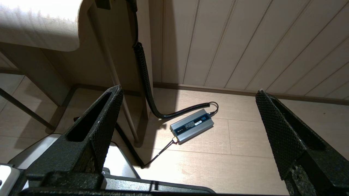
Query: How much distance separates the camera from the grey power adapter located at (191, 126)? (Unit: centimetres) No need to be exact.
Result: It's roughly 97 cm from the lens.
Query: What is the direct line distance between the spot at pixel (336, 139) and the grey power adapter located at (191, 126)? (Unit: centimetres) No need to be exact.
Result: Approximately 86 cm.
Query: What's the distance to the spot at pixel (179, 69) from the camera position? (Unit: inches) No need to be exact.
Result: That's 38 in.
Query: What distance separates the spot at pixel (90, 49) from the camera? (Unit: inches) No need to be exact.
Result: Roughly 32 in from the viewpoint.
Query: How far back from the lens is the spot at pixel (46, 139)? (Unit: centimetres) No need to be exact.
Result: Estimated at 65 cm.
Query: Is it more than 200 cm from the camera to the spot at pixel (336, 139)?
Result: no
